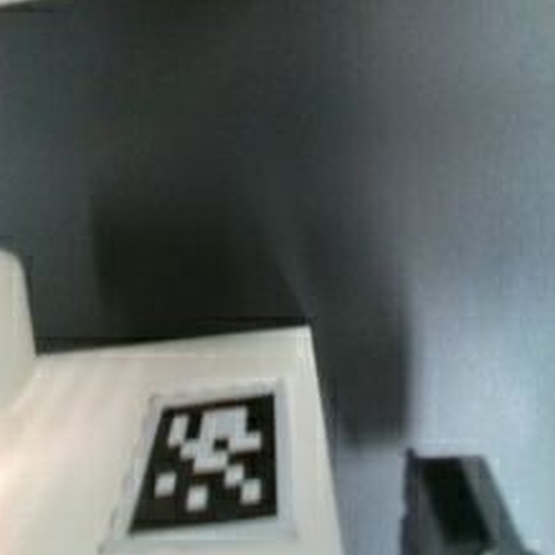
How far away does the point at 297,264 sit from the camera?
86mm

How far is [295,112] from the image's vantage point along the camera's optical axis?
8.0 centimetres

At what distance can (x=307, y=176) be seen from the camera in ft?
0.27

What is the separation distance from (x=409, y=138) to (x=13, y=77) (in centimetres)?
7.9

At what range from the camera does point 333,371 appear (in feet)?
0.29

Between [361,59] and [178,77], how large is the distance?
3.6 centimetres

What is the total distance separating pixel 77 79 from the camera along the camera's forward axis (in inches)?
3.09

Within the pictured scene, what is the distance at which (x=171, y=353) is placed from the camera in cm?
8.6

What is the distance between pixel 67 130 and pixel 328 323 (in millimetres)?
58

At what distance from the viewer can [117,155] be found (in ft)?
0.27

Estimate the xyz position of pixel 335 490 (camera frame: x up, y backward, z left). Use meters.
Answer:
(-0.028, -0.095, -0.014)

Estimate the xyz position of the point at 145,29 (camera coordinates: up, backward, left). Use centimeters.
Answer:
(2.7, -7.7, 2.5)

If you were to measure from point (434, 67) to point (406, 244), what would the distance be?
2.1 cm

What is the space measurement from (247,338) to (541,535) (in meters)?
0.08

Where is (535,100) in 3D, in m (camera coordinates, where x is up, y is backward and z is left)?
(0.020, -0.080, -0.052)

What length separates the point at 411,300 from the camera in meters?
0.09

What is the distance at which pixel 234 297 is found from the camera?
8.7 centimetres
